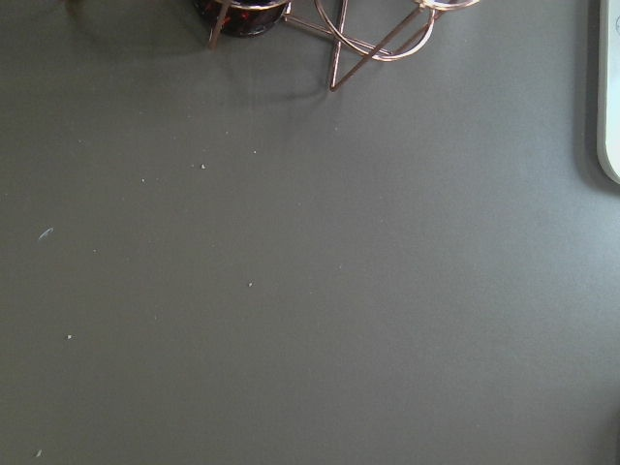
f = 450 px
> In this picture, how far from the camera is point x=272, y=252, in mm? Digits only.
305
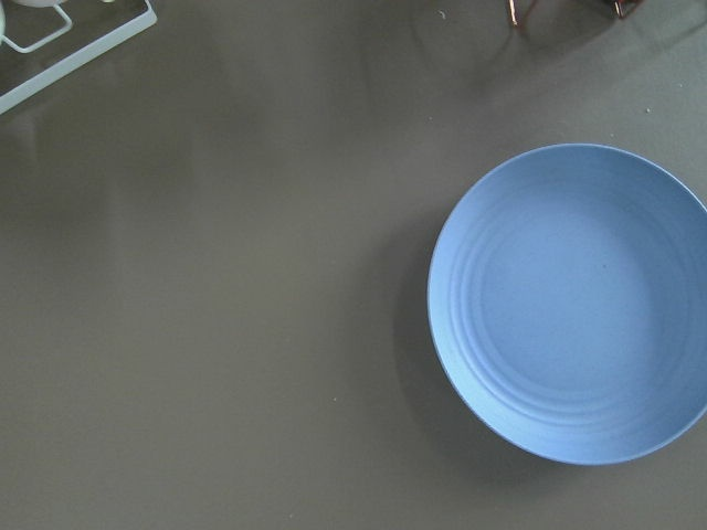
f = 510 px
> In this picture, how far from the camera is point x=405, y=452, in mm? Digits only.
371
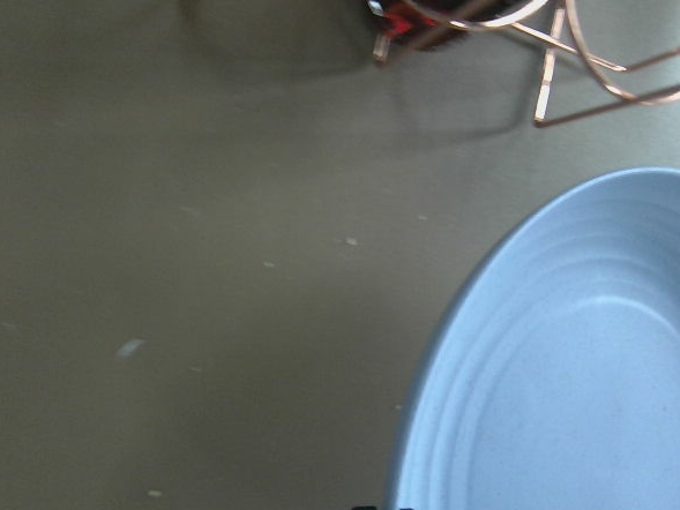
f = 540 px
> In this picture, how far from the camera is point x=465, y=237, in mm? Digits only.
259
